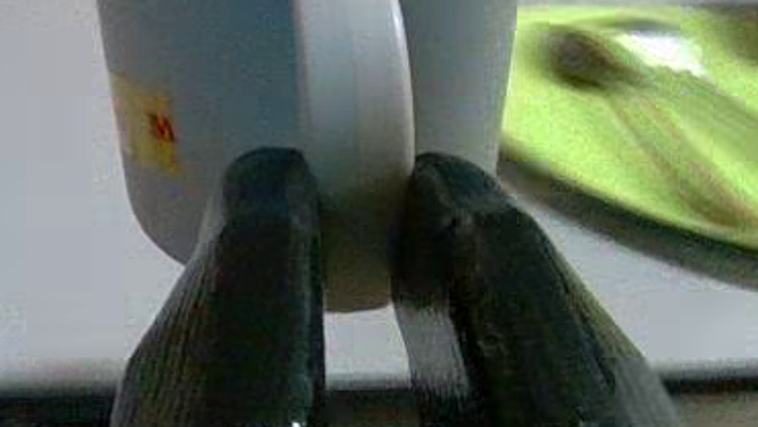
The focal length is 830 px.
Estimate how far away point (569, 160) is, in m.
0.334
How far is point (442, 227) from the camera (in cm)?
8.0
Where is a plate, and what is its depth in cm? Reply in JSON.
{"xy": [562, 129], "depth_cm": 36.3}
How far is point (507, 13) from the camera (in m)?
0.140
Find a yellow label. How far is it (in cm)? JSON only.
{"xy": [146, 117], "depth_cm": 14.2}
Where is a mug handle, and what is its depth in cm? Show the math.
Location: (354, 66)
Edges: (302, 129), (414, 119)
Size in the image = √((414 - 302)² + (129 - 119)²) = 112 px
Real size ≈ 1.3 cm
Depth = focal length · real size / size in the image = 830 · 1.3 / 112 = 9.6 cm
